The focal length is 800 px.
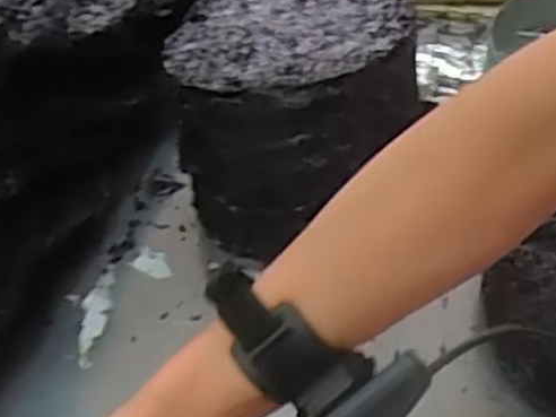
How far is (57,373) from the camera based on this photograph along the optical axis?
2.107 feet

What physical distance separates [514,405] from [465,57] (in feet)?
1.297

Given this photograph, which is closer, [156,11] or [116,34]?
[116,34]

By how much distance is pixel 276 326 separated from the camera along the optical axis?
0.339 meters

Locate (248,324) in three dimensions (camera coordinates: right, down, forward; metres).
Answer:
(-0.013, 0.050, 0.344)

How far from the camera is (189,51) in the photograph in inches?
25.28

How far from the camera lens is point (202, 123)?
0.621 m

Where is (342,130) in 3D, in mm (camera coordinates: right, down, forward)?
(48, -58, 591)

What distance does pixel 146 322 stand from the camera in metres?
0.660

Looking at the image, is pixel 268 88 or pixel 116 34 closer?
pixel 268 88

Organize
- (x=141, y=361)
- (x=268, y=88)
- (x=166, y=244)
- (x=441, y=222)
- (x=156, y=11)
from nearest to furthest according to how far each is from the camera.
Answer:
(x=441, y=222) < (x=268, y=88) < (x=141, y=361) < (x=166, y=244) < (x=156, y=11)

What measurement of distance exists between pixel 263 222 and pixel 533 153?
1.231 ft

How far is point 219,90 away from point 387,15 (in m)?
0.148

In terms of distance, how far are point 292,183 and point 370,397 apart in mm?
280

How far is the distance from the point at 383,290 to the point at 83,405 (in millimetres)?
357

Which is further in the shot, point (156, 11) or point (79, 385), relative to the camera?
point (156, 11)

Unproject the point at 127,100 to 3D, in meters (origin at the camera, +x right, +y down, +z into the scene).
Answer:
(-0.139, -0.100, 0.745)

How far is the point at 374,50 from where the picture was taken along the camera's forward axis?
59.1 cm

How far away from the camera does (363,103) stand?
1.949 ft

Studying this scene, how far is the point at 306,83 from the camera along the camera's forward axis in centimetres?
57.0

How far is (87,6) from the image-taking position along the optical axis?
0.724 metres

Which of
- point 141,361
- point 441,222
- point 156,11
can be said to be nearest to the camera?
point 441,222
